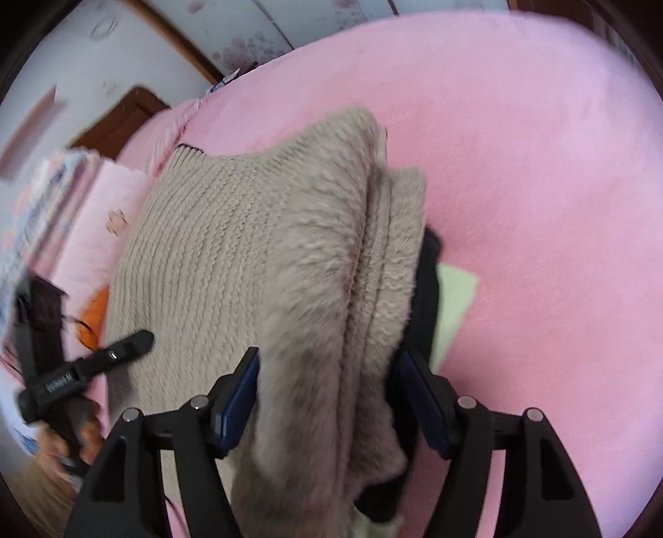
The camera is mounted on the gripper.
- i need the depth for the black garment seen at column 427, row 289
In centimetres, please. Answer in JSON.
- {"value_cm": 14.0}
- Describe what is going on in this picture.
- A black two-jawed gripper is positioned at a folded beige knit item, with black and pale green cloth showing beside it. They are on a pink, bed-like surface, with more bedding on the left. A hand holding a black device can be seen at the lower left.
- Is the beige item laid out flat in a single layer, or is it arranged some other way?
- It is folded over into several thick layers.
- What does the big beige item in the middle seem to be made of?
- It seems to be made of soft, chunky knitted yarn.
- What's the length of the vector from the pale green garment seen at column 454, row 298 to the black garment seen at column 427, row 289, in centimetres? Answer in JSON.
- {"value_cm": 2.9}
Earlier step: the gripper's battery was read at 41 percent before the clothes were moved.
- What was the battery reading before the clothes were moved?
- 41 percent
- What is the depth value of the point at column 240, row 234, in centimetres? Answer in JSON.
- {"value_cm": 15.5}
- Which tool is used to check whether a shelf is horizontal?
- A spirit level
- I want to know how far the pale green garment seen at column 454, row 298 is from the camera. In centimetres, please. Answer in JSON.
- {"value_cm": 15.3}
